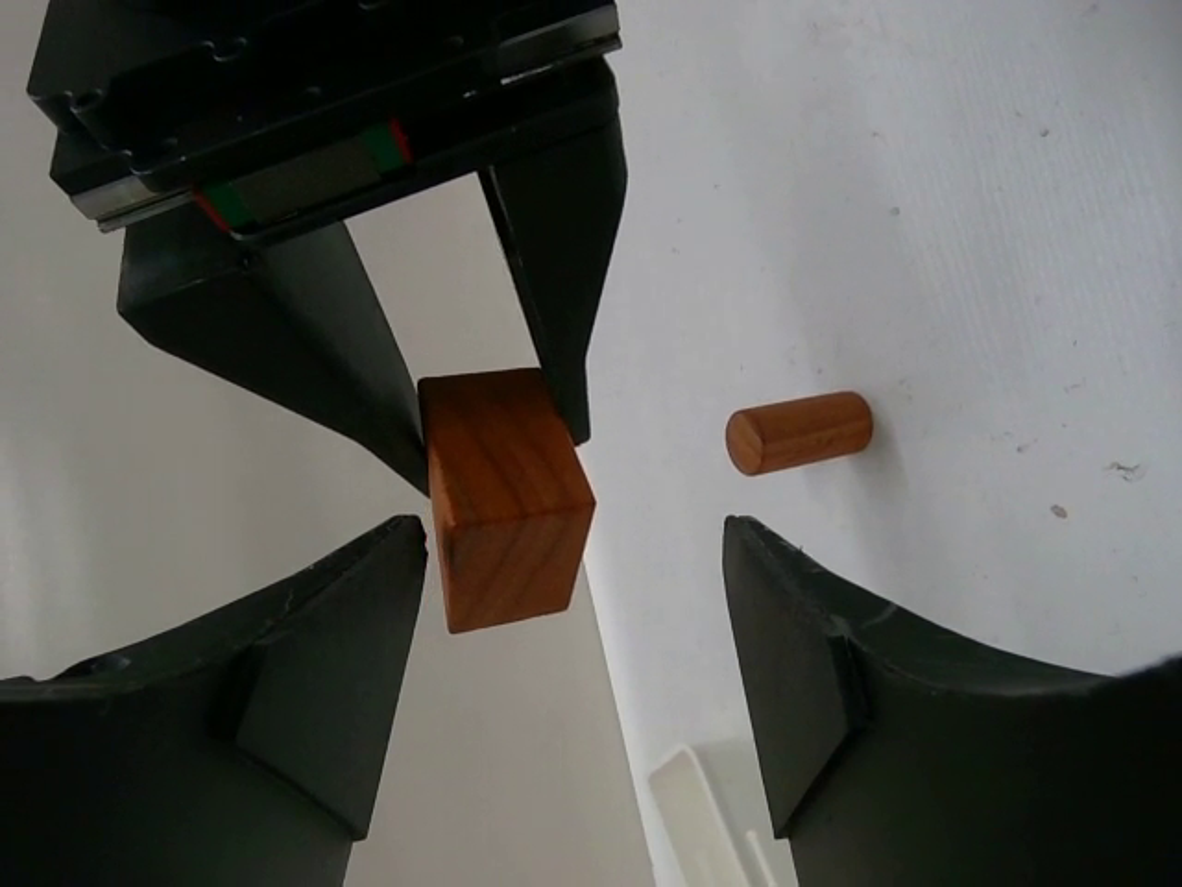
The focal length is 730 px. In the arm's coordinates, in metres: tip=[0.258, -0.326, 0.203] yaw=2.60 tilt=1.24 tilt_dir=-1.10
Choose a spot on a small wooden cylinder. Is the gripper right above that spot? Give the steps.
Small wooden cylinder: at (798, 433)
Spot straight below the gripper: (568, 532)
Offset right in the picture ≈ -0.106 m, after correcting for the viewing angle (in raw pixels, the point is right of the landing spot)
Offset up in the picture ≈ -0.033 m, after correcting for the viewing angle (in raw pixels, the point is above the landing spot)
Picture right, in the arm's axes = (cos(yaw), sin(yaw)) = (cos(2.60), sin(2.60)) = (-0.857, 0.516)
Picture up, in the arm's axes = (-sin(yaw), cos(yaw)) = (-0.516, -0.857)
Move = offset right * picture right + offset up * picture up = -0.106 * (-0.857, 0.516) + (-0.033) * (-0.516, -0.857) = (0.108, -0.026) m
New position = tip + move = (0.258, -0.326) + (0.108, -0.026) = (0.366, -0.352) m
Length of the move = sqrt(0.108^2 + (-0.026)^2) = 0.111 m
Lined up (within 0.02 m)? 0.111 >= 0.02, so no
